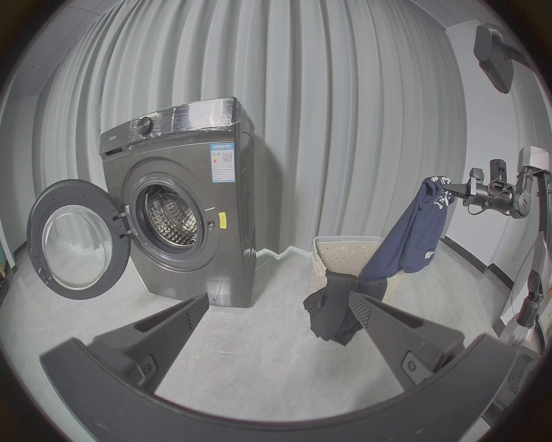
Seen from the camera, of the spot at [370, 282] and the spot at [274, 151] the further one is the spot at [274, 151].
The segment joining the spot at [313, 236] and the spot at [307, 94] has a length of 95.9 centimetres.
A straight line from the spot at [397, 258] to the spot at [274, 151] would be 83.1 centimetres long.
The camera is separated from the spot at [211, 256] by 54.1 centimetres.
